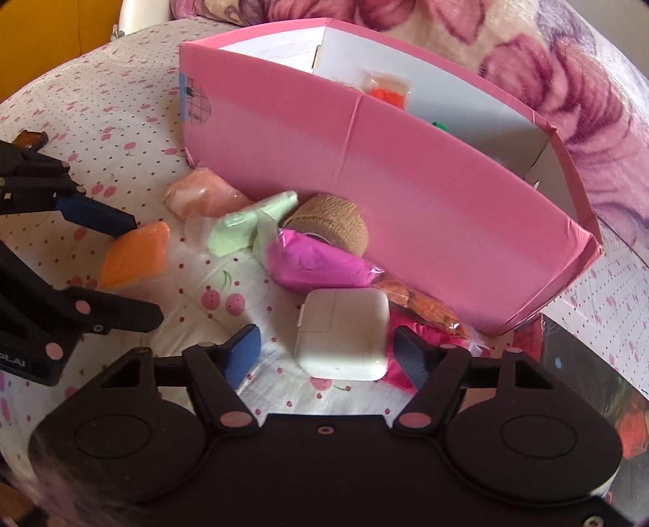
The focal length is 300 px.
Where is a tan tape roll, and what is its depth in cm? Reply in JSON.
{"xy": [329, 218], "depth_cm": 15.7}
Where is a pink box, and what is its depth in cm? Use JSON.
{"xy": [456, 215], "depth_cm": 13.9}
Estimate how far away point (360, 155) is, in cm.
14.4
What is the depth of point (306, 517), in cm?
3.3
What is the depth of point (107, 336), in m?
0.13
